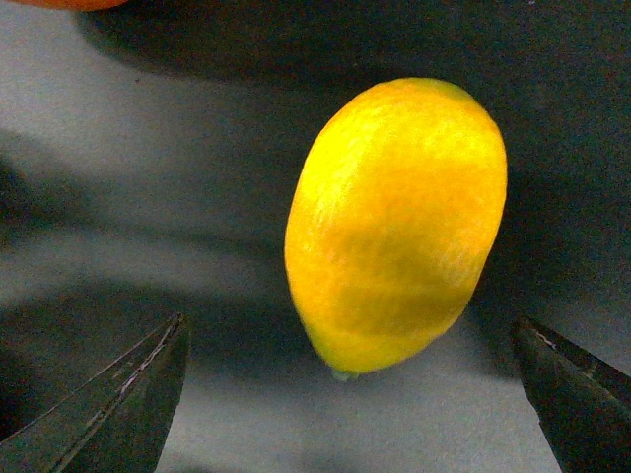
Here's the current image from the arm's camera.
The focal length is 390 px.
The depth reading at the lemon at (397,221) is 8.7 cm.
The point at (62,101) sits 16.9 cm from the camera.
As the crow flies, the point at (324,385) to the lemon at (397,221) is 8.3 cm.
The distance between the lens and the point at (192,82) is 16.3 cm.
